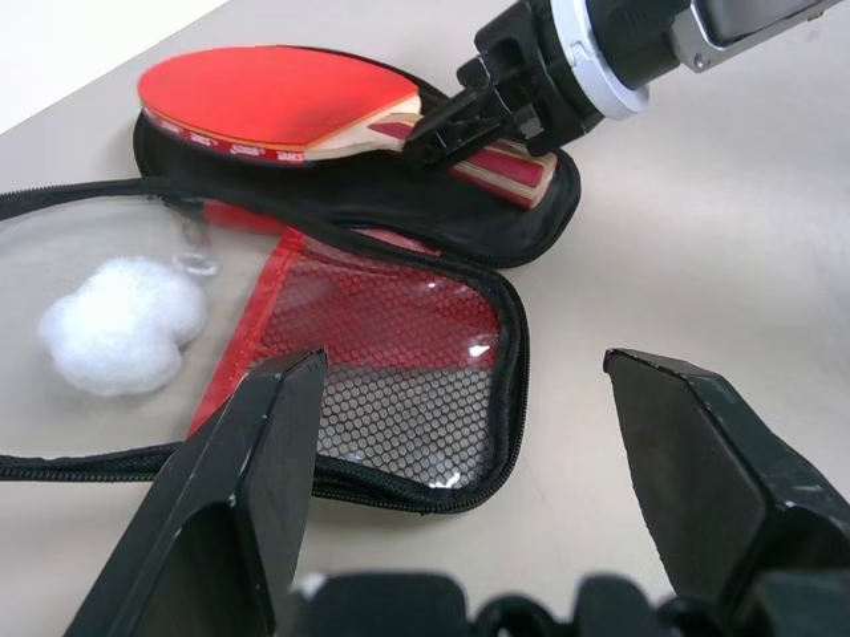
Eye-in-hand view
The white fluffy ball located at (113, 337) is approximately 6.0 cm in width.
